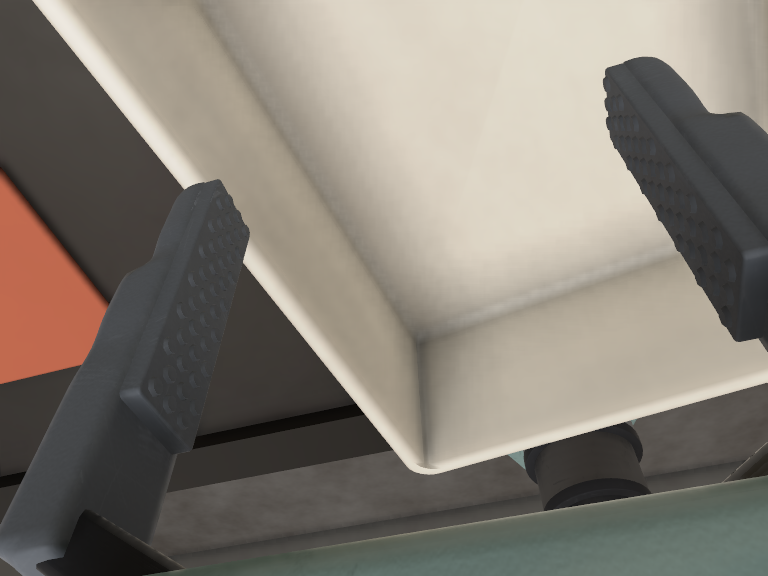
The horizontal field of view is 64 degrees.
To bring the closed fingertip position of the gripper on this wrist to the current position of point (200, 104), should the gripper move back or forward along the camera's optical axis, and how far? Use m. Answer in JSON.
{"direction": "forward", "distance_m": 0.065}

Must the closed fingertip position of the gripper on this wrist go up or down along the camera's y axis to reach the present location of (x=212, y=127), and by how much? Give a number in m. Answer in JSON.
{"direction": "up", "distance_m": 0.024}

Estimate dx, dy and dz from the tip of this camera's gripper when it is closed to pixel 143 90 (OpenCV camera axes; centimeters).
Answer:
(-7.1, -2.6, 3.6)

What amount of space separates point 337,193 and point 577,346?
0.131 meters

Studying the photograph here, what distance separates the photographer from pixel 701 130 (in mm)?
93

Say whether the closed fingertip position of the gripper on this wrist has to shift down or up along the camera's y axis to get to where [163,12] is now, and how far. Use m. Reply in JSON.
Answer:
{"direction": "up", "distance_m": 0.059}

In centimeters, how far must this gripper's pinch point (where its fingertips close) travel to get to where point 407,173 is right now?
14.3

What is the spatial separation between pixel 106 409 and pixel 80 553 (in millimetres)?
20

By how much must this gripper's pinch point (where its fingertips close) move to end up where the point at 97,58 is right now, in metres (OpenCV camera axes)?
(-0.079, -0.031, 0.026)

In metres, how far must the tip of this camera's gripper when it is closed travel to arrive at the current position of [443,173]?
0.144

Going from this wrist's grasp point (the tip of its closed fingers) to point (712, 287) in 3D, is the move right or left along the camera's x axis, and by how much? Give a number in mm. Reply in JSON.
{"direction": "right", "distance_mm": 39}

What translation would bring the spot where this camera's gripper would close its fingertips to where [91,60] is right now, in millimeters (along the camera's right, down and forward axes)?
(-80, -30, 26)

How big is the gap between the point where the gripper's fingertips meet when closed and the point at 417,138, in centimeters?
13.5

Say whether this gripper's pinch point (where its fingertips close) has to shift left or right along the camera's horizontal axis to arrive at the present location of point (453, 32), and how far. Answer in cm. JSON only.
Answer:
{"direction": "right", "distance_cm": 2.1}

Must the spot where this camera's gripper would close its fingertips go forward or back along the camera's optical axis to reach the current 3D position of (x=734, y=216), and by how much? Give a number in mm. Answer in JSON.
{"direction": "back", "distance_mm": 53}

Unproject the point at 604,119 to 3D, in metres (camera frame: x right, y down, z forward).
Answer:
(0.091, -0.070, 0.257)

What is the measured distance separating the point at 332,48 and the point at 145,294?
163 mm

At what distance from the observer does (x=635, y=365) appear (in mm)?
265

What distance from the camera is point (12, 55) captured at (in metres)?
0.246

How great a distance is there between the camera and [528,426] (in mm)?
268
